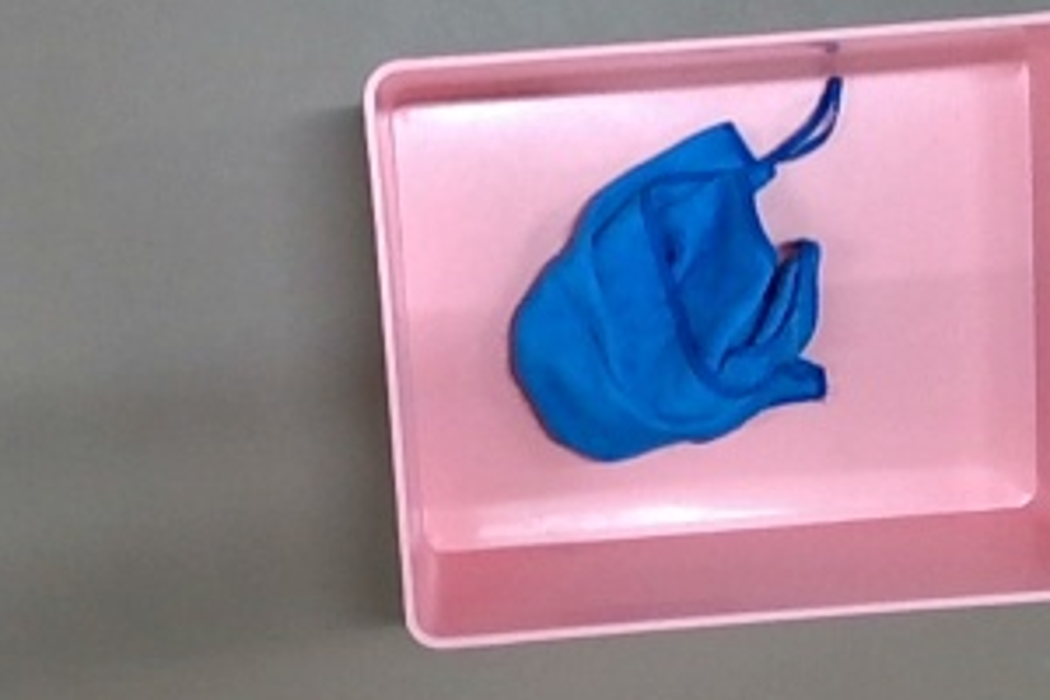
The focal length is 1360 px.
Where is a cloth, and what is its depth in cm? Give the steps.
Pixel: (663, 334)
Opposite edges: (513, 360), (816, 242)
Size in the image = sqrt((816 - 513)^2 + (360 - 242)^2) = 325 px
Real size ≈ 14.8 cm
Depth = focal length * real size / size in the image = 1360 * 14.8 / 325 = 61.9 cm
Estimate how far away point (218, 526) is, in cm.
65.6
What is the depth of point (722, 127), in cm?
62.2
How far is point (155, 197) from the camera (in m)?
0.64
